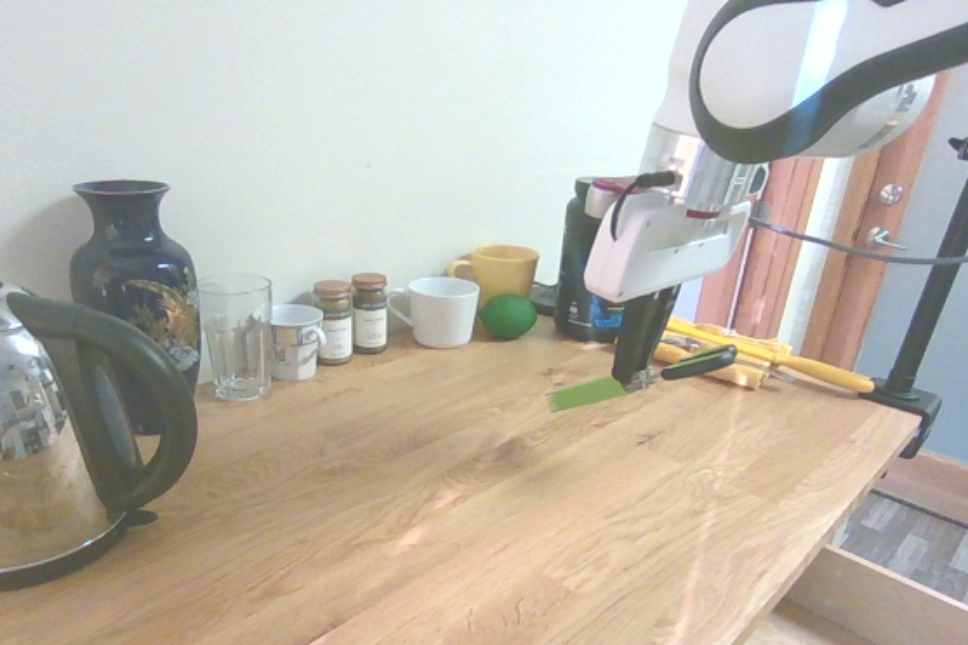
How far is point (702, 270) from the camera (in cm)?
61.1
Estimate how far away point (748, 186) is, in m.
0.53
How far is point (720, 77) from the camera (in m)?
0.39
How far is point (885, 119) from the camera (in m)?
0.42
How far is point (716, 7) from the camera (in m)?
0.47
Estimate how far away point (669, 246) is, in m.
0.54
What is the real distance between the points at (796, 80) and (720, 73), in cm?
4.4
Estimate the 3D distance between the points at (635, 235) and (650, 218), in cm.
1.7
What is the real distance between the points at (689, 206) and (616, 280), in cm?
8.9
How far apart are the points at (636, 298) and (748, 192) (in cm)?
12.0
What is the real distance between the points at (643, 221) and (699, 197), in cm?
6.0
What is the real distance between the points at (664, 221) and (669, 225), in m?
0.01
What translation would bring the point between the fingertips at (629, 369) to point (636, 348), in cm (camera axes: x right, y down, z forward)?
-0.2, -1.8, -2.9
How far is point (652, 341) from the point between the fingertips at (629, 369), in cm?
3.6
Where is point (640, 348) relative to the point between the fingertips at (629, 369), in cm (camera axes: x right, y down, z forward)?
0.1, -1.8, -3.2
